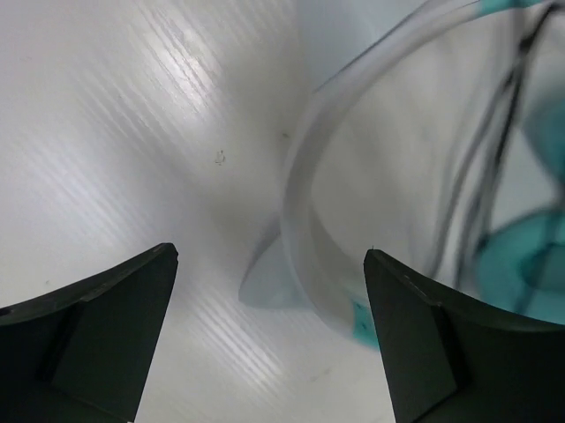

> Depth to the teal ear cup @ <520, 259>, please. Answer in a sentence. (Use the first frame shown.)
The teal ear cup @ <520, 259> sits about 0.196 m away.
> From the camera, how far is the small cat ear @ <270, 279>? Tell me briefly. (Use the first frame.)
Maybe 0.197 m.
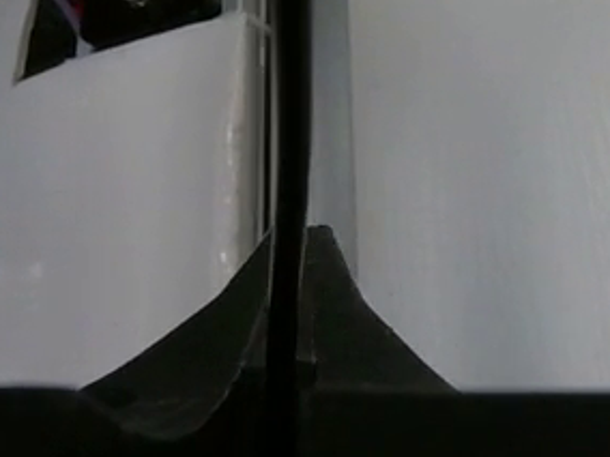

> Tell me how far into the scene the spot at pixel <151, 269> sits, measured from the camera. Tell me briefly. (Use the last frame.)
Estimated at 0.323 m.
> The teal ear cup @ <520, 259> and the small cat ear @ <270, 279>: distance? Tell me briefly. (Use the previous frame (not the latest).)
0.143 m
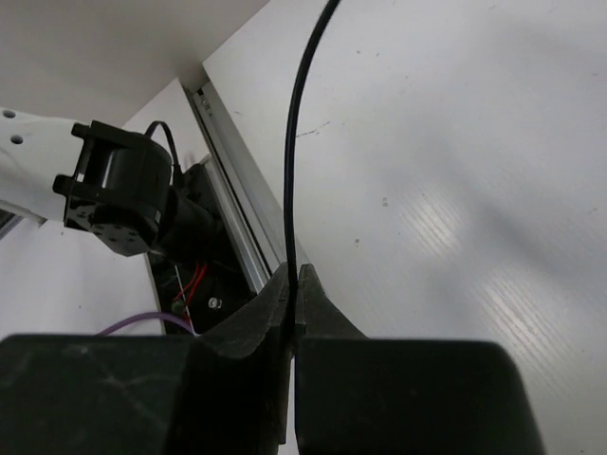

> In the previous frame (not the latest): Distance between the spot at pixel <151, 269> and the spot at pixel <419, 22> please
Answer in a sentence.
I'd say 0.137 m.
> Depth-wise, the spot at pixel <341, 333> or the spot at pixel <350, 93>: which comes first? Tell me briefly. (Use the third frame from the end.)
Closer: the spot at pixel <350, 93>
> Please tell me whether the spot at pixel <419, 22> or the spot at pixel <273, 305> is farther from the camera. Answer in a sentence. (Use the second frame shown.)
The spot at pixel <419, 22> is more distant.
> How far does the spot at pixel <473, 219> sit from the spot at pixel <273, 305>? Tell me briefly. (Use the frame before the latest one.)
Straight line: 0.182 m.
